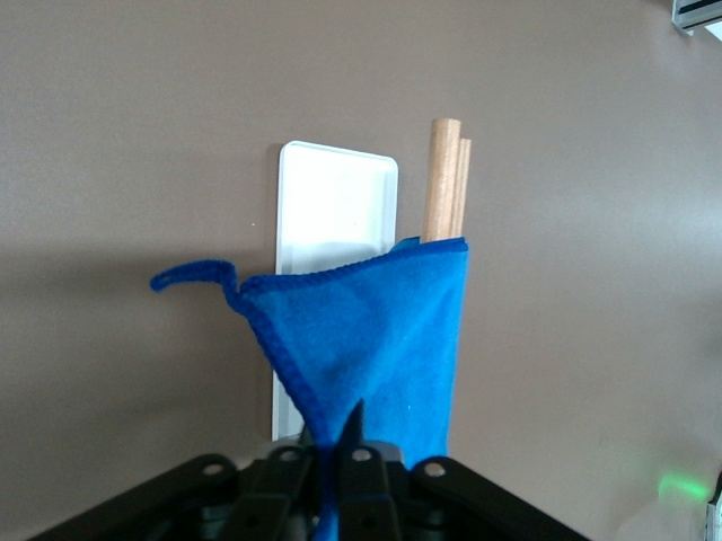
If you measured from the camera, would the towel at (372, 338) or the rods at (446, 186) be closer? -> towel
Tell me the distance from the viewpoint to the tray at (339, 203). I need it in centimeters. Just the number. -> 35.1
